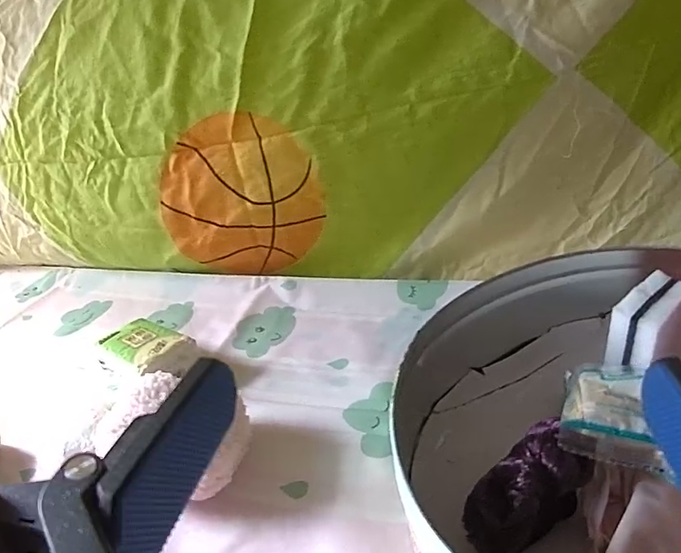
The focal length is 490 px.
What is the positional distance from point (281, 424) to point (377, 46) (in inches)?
9.60

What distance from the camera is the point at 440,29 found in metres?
0.286

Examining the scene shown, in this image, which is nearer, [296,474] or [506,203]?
[296,474]

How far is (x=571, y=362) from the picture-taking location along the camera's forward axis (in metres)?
0.266

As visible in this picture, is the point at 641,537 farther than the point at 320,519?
No

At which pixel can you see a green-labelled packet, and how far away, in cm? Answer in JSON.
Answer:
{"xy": [145, 344], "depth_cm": 30.2}

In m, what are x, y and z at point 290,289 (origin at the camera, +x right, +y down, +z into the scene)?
(-0.042, 0.011, 0.408)

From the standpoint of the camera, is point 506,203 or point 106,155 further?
point 106,155

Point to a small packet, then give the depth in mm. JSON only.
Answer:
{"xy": [608, 408], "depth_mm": 147}

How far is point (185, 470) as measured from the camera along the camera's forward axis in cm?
9.1

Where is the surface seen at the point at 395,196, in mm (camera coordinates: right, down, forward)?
(41, -60, 364)

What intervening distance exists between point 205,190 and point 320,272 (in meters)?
0.118

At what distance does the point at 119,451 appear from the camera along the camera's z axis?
8.0 cm

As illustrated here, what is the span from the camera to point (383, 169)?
35.0 centimetres

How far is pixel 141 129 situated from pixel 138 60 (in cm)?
5.6

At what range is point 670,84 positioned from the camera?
0.282m

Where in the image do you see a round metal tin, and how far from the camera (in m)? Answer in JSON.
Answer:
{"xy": [444, 364], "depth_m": 0.245}

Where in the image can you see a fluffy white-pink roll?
(133, 412)

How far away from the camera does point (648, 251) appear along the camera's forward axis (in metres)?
0.258

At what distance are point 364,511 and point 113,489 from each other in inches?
6.23

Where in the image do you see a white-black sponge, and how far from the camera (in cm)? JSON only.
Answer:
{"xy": [644, 316], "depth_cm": 20.7}

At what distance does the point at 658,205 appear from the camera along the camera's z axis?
327 millimetres
